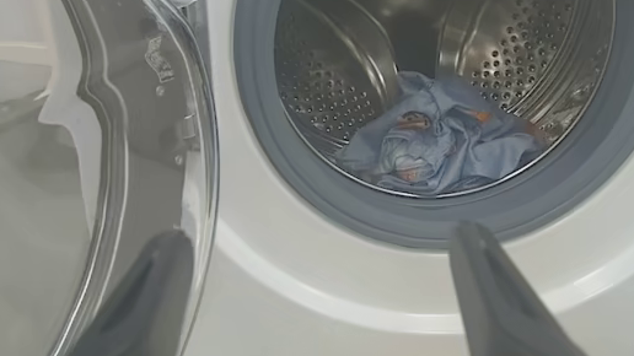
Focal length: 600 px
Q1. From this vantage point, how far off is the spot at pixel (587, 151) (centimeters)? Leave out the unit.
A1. 48.3

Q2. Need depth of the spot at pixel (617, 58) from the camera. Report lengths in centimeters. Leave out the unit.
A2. 46.4

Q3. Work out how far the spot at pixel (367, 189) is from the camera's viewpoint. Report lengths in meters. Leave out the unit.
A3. 0.581

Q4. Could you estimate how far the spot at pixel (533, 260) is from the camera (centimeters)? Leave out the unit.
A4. 51.7

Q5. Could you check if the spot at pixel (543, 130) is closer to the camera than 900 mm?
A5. yes

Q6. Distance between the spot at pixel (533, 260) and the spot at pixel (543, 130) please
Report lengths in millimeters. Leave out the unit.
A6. 129

